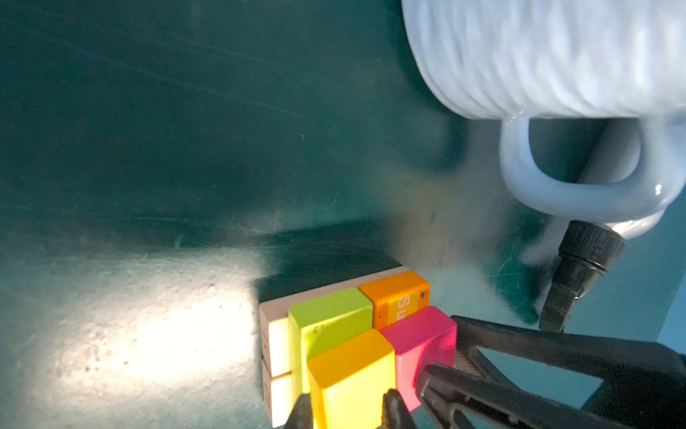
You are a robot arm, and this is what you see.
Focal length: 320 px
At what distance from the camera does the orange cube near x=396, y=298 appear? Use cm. Approx. 13.2 centimetres
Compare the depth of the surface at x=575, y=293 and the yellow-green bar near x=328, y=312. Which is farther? The surface at x=575, y=293
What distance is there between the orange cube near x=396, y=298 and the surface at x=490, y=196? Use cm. Approx. 9.1 centimetres
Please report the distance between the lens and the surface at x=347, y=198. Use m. Approx. 0.139 metres
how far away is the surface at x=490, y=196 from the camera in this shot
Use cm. Approx. 18.3 centimetres
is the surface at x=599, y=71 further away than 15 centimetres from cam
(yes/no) No
